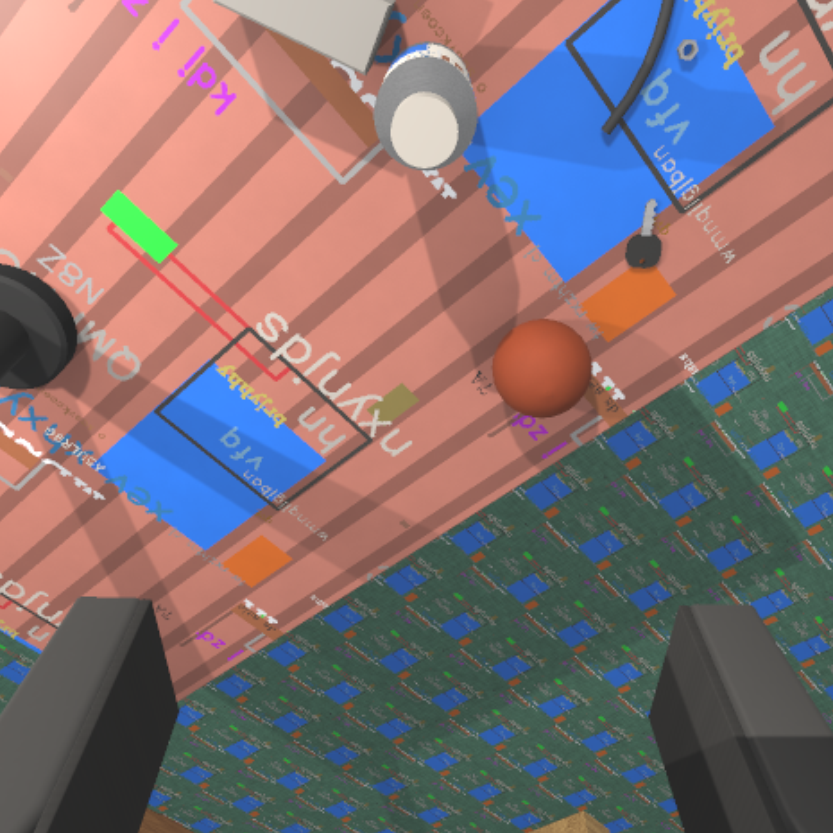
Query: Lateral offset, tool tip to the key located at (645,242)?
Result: 5.8 inches right, more or less.
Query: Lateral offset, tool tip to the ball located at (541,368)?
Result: 3.0 inches right, more or less.
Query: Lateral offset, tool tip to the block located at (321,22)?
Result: 2.0 inches left, more or less.
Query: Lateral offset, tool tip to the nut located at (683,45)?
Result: 5.8 inches right, more or less.
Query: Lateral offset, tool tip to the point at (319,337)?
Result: 2.8 inches left, more or less.
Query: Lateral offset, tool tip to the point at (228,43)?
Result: 4.4 inches left, more or less.
